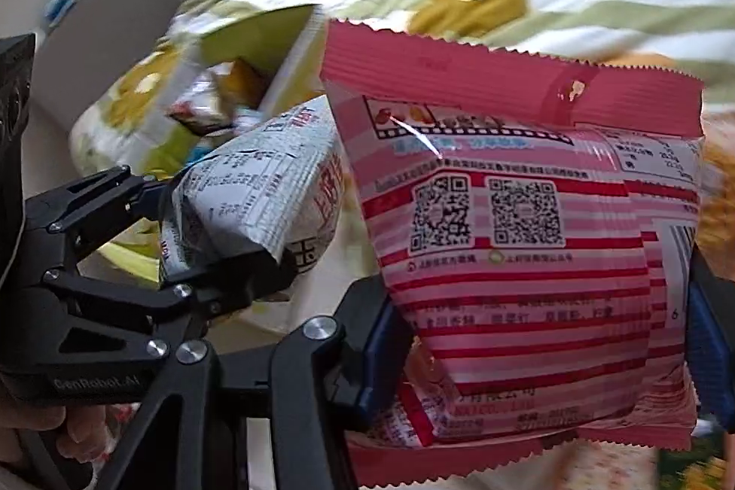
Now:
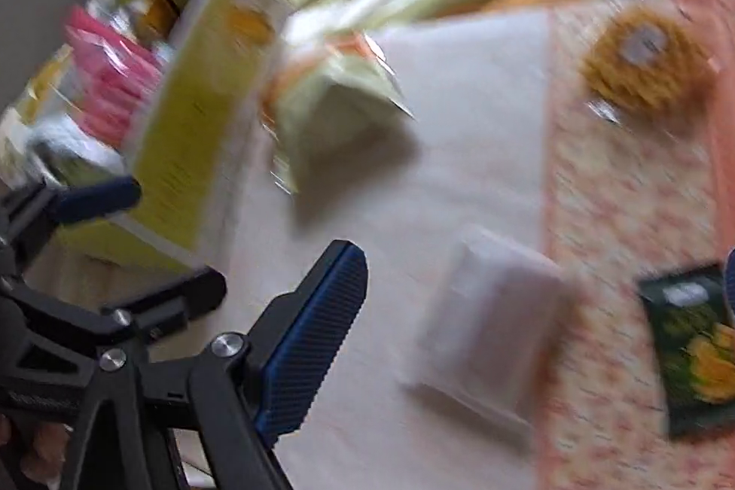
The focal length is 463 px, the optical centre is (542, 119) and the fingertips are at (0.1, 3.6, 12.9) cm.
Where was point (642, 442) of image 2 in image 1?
out of view
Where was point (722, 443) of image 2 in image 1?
out of view
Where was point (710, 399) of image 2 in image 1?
out of view
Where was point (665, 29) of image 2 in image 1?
[724, 168]
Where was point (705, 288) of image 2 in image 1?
[710, 424]
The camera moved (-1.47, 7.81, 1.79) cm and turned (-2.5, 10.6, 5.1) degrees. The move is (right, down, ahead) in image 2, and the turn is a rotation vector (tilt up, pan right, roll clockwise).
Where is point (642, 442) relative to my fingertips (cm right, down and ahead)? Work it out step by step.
In image 1: out of view, so can't triangulate
Depth by eye: about 19.9 cm
Right of the camera: about 5.4 cm
Down from the camera: about 17.4 cm
From the fingertips = (right, down, depth) - fingertips = (5.4, 17.4, 19.9) - (0.1, 3.6, 12.9) = (5.3, 13.8, 7.0) cm
Is that point where the fingertips would close? no
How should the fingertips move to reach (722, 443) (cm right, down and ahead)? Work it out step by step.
In image 1: out of view, so can't triangulate
Depth by eye: about 19.1 cm
Right of the camera: about 9.8 cm
Down from the camera: about 17.6 cm
From the fingertips = (right, down, depth) - fingertips = (9.8, 17.6, 19.1) - (0.1, 3.6, 12.9) = (9.7, 14.0, 6.2) cm
Is that point where the fingertips would close? no
